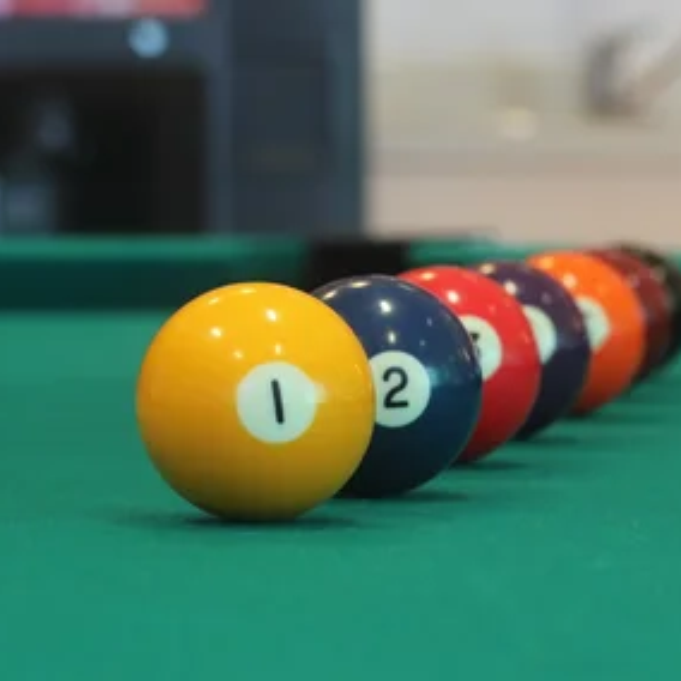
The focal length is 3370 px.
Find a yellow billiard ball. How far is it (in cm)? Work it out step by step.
Position in the image: (255, 401)
Opposite edges: (161, 327), (348, 478)
Apparent size = √((348 - 161)² + (478 - 327)²) = 240 px
True size ≈ 5.9 cm
Distance = focal length · true size / apparent size = 3370 · 5.9 / 240 = 82.8 cm
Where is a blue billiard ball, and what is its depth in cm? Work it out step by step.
Position in the image: (408, 382)
Opposite edges: (392, 276), (425, 483)
Apparent size = √((425 - 392)² + (483 - 276)²) = 210 px
True size ≈ 5.5 cm
Distance = focal length · true size / apparent size = 3370 · 5.5 / 210 = 88.3 cm
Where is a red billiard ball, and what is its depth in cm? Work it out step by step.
Position in the image: (492, 351)
Opposite edges: (463, 269), (514, 435)
Apparent size = √((514 - 463)² + (435 - 269)²) = 174 px
True size ≈ 4.9 cm
Distance = focal length · true size / apparent size = 3370 · 4.9 / 174 = 94.9 cm
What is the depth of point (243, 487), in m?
0.835
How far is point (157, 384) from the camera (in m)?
0.839
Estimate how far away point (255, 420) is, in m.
0.824
